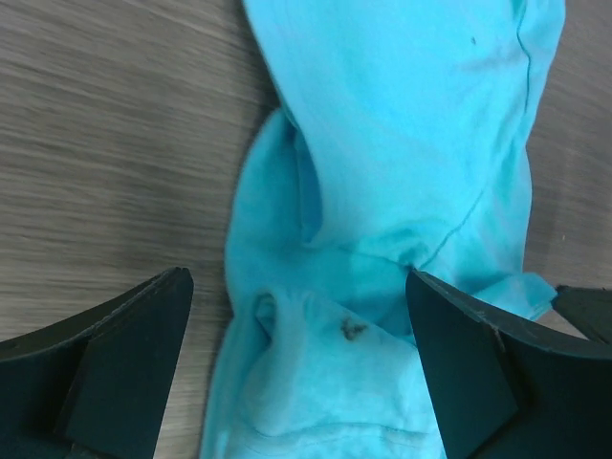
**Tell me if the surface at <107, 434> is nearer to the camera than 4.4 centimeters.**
no

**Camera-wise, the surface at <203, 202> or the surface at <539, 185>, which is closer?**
surface at <203, 202>

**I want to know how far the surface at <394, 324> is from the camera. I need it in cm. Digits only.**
20.2

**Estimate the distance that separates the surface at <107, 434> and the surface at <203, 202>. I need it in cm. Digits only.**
10.0

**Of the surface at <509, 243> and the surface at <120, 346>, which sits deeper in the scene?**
surface at <509, 243>

